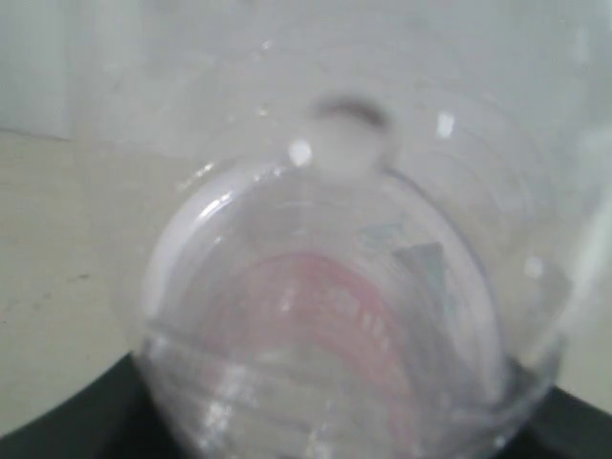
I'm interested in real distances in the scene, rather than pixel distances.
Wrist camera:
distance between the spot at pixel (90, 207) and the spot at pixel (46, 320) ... 8.9 centimeters.
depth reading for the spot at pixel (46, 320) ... 27.2 centimeters.
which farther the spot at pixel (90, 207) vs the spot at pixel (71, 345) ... The spot at pixel (90, 207).
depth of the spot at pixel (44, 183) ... 34.6 centimeters.
